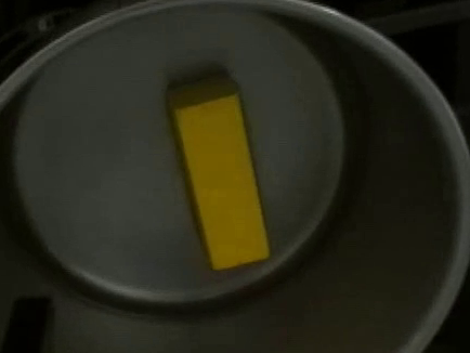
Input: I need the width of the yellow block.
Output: 2.9 cm
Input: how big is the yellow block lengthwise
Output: 8.4 cm
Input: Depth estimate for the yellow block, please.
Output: 33.6 cm
